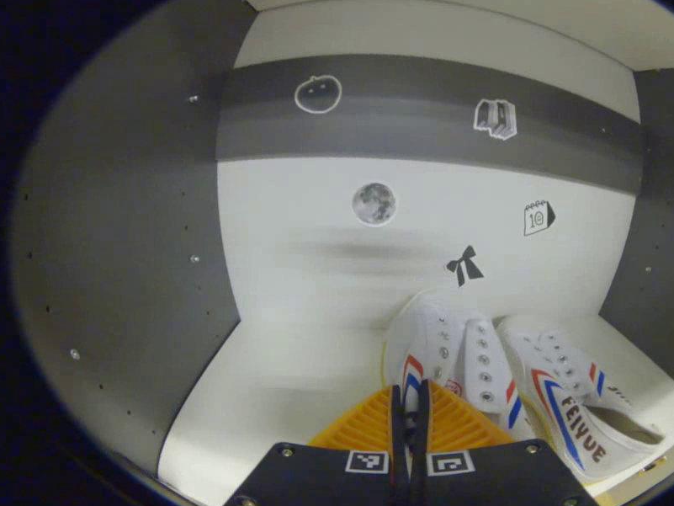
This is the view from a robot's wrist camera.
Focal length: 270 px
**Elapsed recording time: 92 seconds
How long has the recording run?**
The recording has run for 92 seconds.

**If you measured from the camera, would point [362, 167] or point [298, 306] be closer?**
point [362, 167]

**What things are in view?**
Sneakers, stickers, screws, gripper fingers

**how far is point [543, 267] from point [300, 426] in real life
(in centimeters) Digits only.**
31.4

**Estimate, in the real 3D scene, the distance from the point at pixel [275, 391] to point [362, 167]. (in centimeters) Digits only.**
25.0

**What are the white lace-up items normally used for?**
They are worn on the feet for walking or sports.

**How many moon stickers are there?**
There is one moon sticker.

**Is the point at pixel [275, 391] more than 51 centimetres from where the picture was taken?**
No.

